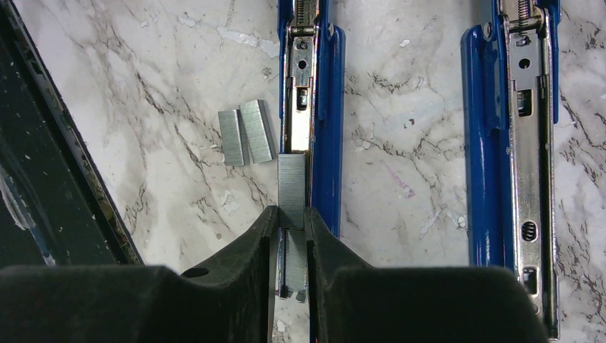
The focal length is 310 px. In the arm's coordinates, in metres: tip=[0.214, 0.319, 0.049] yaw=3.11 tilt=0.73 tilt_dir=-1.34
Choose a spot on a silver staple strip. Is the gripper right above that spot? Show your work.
Silver staple strip: at (291, 161)
Where the gripper would land: (294, 212)
Error right in the image ≈ -0.001 m
Error up in the image ≈ 0.025 m
Image right, in the arm's axes = (cos(yaw), sin(yaw)) = (cos(3.11), sin(3.11)) = (-1.000, 0.032)
Image up, in the arm's axes = (-sin(yaw), cos(yaw)) = (-0.032, -1.000)
Move = error right × image right + error up × image up = -0.001 × (-1.000, 0.032) + 0.025 × (-0.032, -1.000) = (0.000, -0.025) m
Target = tip + move = (0.214, 0.319) + (0.000, -0.025) = (0.214, 0.294) m
Length of the move = √(0.000² + (-0.025)²) = 0.025 m
Lined up (within 0.02 m)? 0.025 ≥ 0.02, so no
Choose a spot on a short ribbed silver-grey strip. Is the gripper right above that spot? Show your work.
Short ribbed silver-grey strip: at (255, 119)
Where the gripper would land: (294, 212)
Error right in the image ≈ -0.030 m
Error up in the image ≈ 0.044 m
Image right, in the arm's axes = (cos(yaw), sin(yaw)) = (cos(3.11), sin(3.11)) = (-1.000, 0.032)
Image up, in the arm's axes = (-sin(yaw), cos(yaw)) = (-0.032, -1.000)
Move = error right × image right + error up × image up = -0.030 × (-1.000, 0.032) + 0.044 × (-0.032, -1.000) = (0.029, -0.045) m
Target = tip + move = (0.214, 0.319) + (0.029, -0.045) = (0.243, 0.274) m
Length of the move = √(0.029² + (-0.045)²) = 0.054 m
Lined up (within 0.02 m)? 0.054 ≥ 0.02, so no
